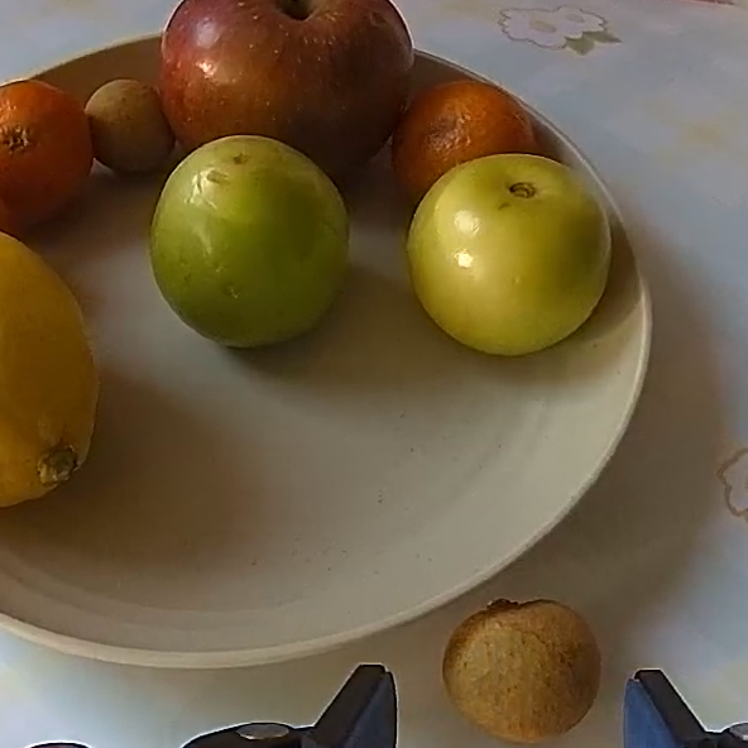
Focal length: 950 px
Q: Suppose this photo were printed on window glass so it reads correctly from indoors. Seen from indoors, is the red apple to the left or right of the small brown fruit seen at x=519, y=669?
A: Left
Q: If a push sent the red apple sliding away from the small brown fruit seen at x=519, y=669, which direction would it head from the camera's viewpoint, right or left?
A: Left
